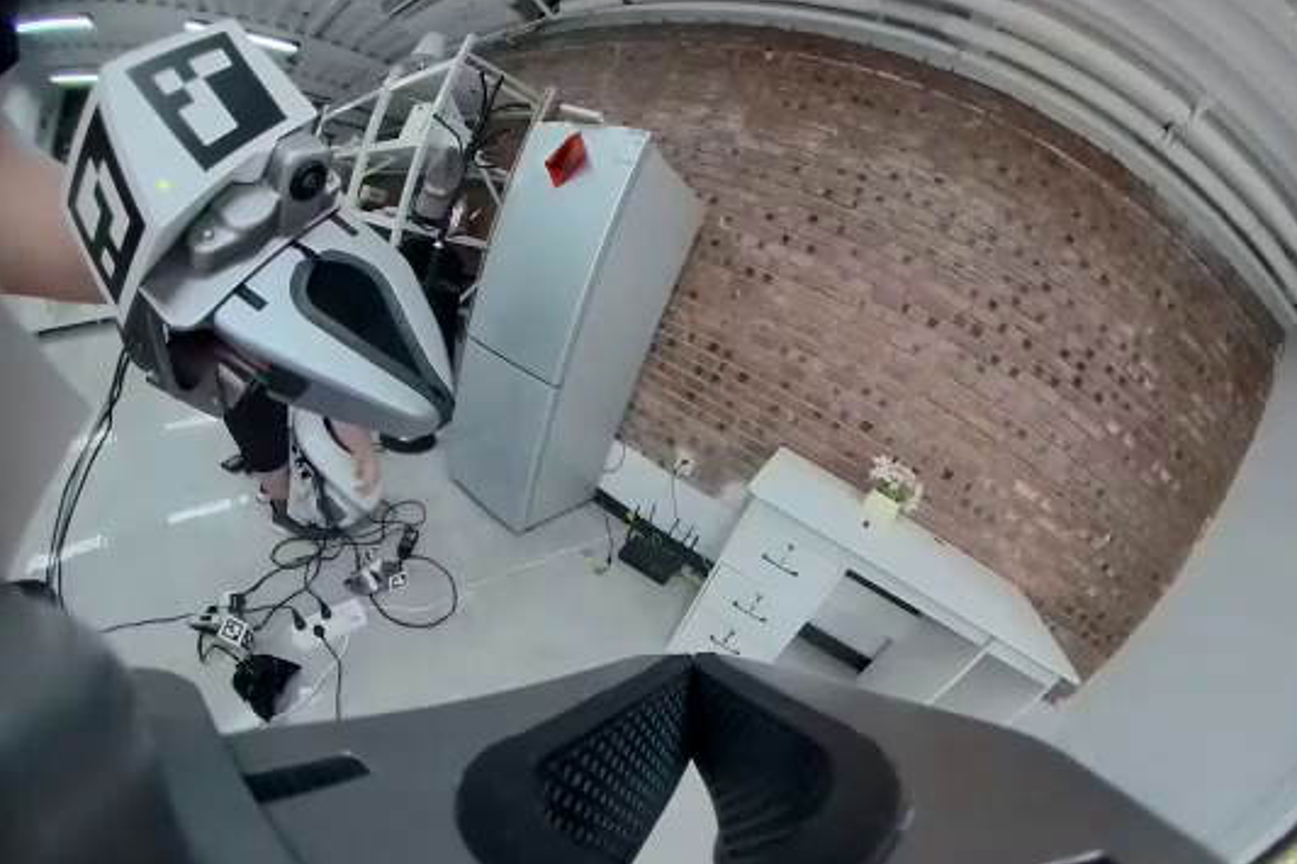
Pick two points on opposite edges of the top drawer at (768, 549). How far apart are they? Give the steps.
Real size ≈ 32.8 cm
Endpoints: (737, 527), (825, 591)
Size in pixels = √((825 − 737)² + (591 − 527)²) = 109 px
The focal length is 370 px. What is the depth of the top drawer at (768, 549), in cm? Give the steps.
Depth = focal length × real size / size in pixels = 370 × 32.8 / 109 = 111.3 cm
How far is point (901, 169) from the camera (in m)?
1.100
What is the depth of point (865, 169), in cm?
115.4
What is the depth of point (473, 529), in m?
1.405
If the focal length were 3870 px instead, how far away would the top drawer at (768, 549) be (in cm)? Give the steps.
Depth = focal length × real size / size in pixels = 3870 × 32.8 / 109 = 1164.6 cm
